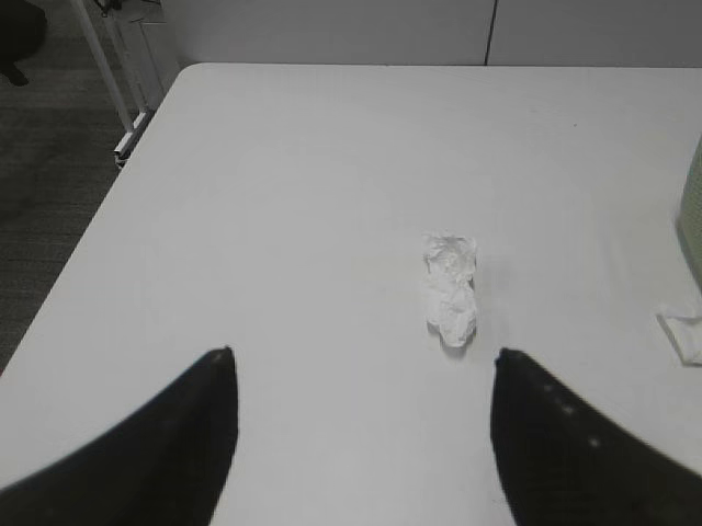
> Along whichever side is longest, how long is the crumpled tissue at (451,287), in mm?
91
